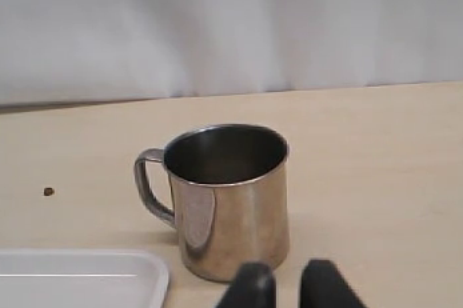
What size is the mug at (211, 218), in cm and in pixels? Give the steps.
Actual span ≈ 10.5 cm
Edge pixels: (210, 126), (212, 279)
Span in the image = √((212 - 210)² + (279 - 126)²) = 153 px
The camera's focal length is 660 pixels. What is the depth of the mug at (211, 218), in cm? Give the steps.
Distance from the camera = focal length × actual span / span in the image = 660 × 10.5 / 153 = 45.3 cm
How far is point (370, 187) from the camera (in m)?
0.529
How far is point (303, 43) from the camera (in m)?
0.676
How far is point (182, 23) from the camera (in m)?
0.660
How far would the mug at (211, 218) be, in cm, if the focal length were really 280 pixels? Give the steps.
Distance from the camera = focal length × actual span / span in the image = 280 × 10.5 / 153 = 19.2 cm
